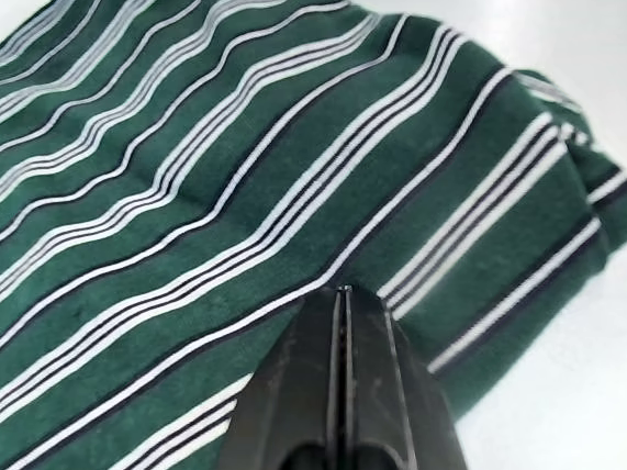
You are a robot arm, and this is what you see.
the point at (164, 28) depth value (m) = 0.177
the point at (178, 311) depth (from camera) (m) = 0.107
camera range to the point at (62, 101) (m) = 0.172
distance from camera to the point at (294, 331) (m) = 0.070
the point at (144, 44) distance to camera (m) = 0.172
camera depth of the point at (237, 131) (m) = 0.136
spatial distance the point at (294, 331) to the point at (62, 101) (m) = 0.176
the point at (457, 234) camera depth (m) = 0.090
